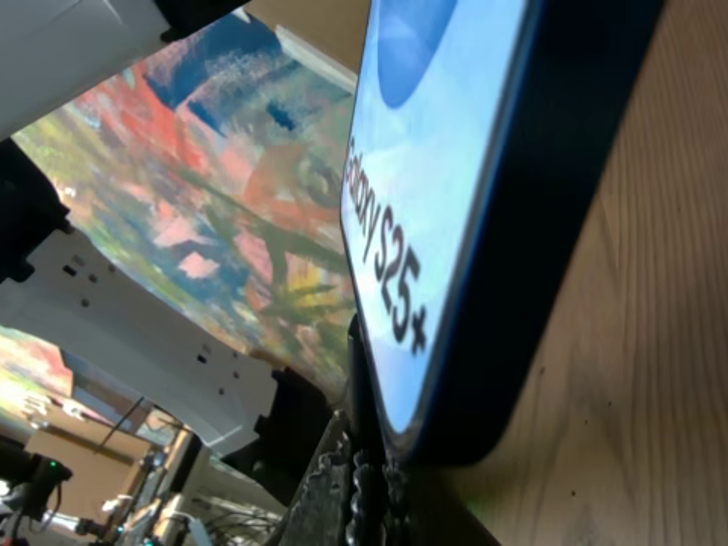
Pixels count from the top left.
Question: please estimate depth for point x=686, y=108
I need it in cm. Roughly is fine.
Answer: 38 cm

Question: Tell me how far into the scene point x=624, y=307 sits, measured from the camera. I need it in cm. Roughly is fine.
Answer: 34 cm

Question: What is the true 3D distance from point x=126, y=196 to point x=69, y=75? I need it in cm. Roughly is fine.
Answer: 109 cm

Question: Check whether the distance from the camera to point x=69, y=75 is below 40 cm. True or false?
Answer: True

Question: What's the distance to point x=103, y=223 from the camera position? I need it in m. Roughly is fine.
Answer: 1.31 m

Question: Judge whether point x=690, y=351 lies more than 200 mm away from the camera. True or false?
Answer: True

